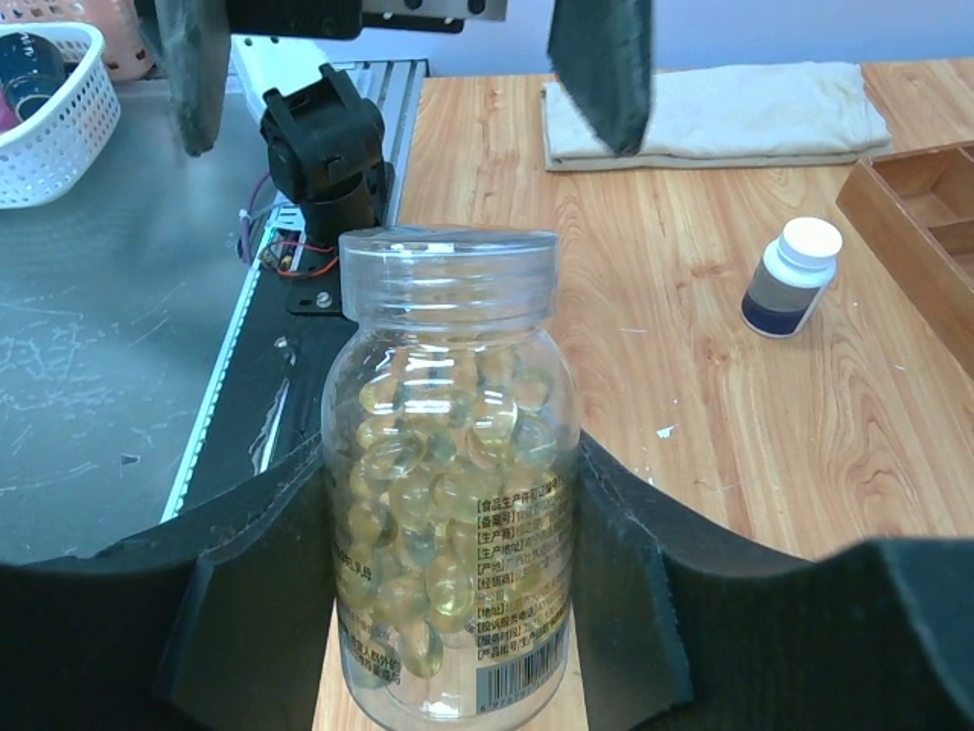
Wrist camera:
From the fingertips, how far forward (along the gripper axis) is the vial near x=796, y=270?
A. 23.7 centimetres
B. 14.1 centimetres
Answer:
A. 23.7 centimetres
How far are the pincers' tips from the white cap near x=810, y=242?
A. 36.2 centimetres
B. 22.6 centimetres
Answer:
A. 36.2 centimetres
The vial near x=796, y=270 on the left side of the tool?
A. No
B. Yes
Answer:
A. No
